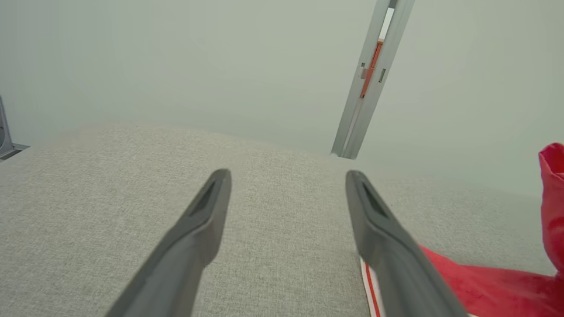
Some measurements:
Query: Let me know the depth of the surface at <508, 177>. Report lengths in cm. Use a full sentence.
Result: The z-distance from the camera to the surface at <508, 177> is 85.9 cm.
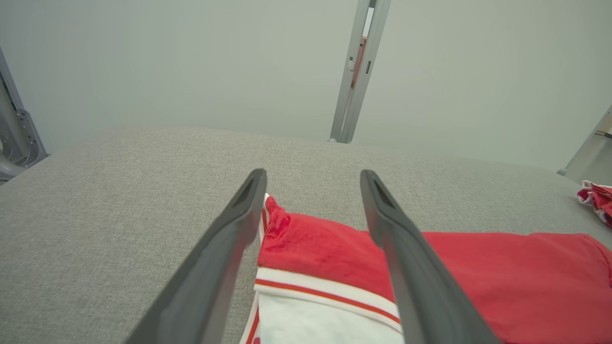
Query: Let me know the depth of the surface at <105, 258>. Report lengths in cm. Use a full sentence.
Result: The z-distance from the camera to the surface at <105, 258> is 19.8 cm.
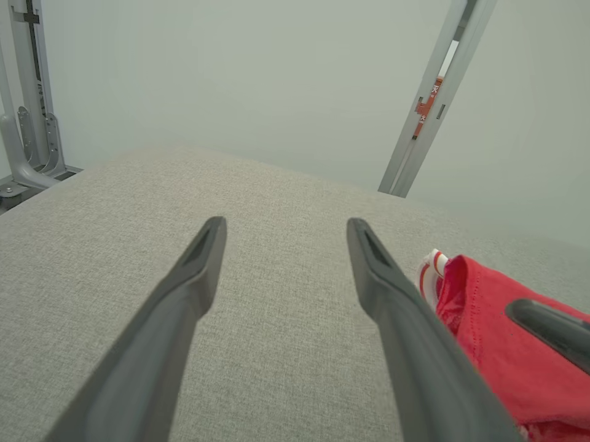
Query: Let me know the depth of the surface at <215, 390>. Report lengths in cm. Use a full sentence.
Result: The z-distance from the camera to the surface at <215, 390> is 19.6 cm.
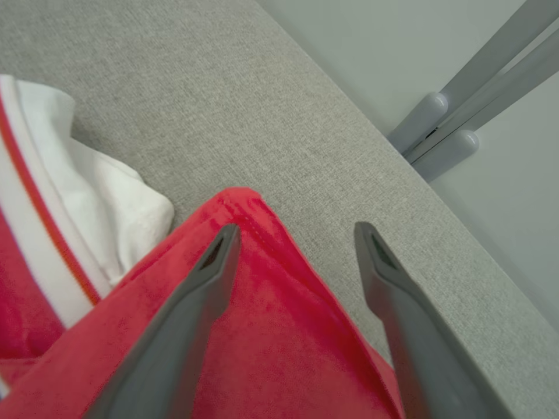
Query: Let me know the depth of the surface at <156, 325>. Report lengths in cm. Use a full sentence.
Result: The z-distance from the camera to the surface at <156, 325> is 6.9 cm.
